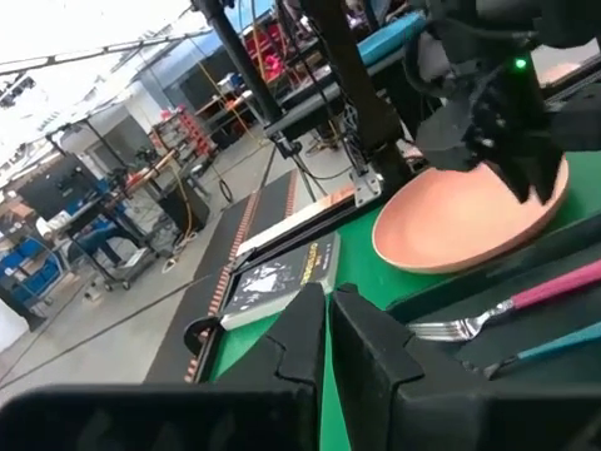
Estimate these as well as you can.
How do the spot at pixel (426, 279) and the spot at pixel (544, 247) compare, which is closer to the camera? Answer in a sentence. Between the spot at pixel (544, 247) and the spot at pixel (426, 279), the nearer to the camera turns out to be the spot at pixel (544, 247).
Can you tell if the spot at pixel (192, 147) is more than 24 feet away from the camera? No
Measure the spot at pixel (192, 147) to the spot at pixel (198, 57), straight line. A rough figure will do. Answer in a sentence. In the real scene, the spot at pixel (192, 147) and the spot at pixel (198, 57) are separated by 4 feet, point to point.
